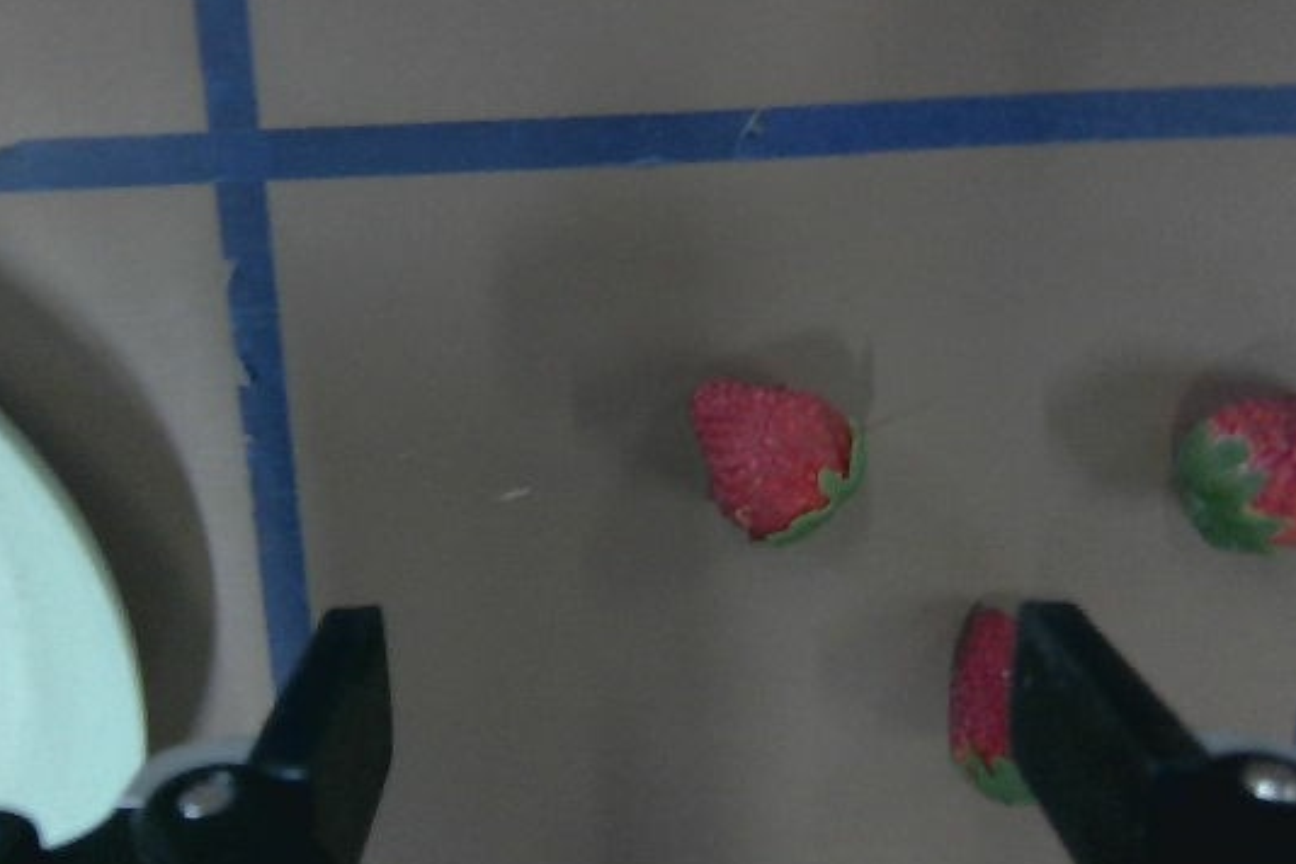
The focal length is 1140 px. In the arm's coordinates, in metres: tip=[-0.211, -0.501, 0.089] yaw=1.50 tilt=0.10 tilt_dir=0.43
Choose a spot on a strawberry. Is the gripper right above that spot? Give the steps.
Strawberry: at (782, 450)
Where the gripper would land: (661, 444)
Error right in the image: about 0.022 m
Error up in the image: about 0.007 m
Image right, in the arm's axes = (cos(yaw), sin(yaw)) = (cos(1.50), sin(1.50)) = (0.071, 0.997)
Image up, in the arm's axes = (-sin(yaw), cos(yaw)) = (-0.997, 0.071)
Move = error right * image right + error up * image up = 0.022 * (0.071, 0.997) + 0.007 * (-0.997, 0.071) = (-0.005, 0.022) m
Goal = tip + move = (-0.211, -0.501) + (-0.005, 0.022) = (-0.216, -0.479) m
Length of the move = sqrt((-0.005)^2 + 0.022^2) = 0.023 m
Lined up (within 0.02 m)? 0.023 >= 0.02, so no
